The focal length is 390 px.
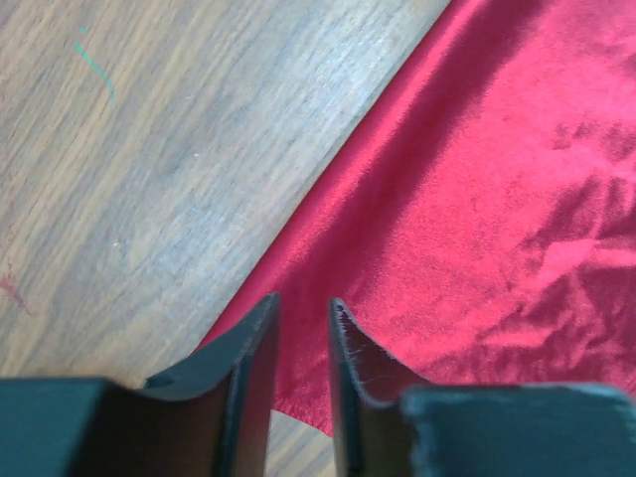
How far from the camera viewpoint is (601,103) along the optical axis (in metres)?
0.206

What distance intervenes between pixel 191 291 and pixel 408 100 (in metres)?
0.154

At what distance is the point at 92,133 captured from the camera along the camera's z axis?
7.78 inches

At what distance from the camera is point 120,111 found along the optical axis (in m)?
0.197

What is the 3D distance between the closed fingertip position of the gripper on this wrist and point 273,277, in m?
0.066

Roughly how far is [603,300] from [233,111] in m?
0.232

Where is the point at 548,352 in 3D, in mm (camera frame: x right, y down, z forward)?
(131, 65, 224)

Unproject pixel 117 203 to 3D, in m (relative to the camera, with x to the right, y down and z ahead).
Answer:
(-0.109, -0.020, 0.203)

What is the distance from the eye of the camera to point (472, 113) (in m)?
0.204

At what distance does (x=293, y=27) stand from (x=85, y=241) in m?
0.156

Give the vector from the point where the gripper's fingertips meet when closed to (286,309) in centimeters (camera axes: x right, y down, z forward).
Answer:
(-1.3, 1.3, 6.5)

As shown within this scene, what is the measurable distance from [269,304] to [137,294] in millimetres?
114

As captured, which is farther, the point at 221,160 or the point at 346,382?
the point at 221,160

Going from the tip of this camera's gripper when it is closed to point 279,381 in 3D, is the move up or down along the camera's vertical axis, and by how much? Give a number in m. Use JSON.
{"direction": "down", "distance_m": 0.055}

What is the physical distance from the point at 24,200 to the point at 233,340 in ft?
0.575

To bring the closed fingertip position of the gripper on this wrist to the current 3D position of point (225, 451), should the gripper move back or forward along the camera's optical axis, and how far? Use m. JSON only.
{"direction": "back", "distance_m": 0.079}

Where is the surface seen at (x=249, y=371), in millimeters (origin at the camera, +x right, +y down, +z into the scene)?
(-18, 31, 91)

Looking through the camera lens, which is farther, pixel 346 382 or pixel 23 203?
pixel 23 203

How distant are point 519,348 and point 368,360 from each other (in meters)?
0.176

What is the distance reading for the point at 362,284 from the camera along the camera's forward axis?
0.703ft

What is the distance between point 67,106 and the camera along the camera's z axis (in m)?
0.195

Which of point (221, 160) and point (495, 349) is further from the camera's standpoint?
point (495, 349)

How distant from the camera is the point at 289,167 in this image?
0.671ft

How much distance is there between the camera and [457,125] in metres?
0.204

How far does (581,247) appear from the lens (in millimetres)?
216
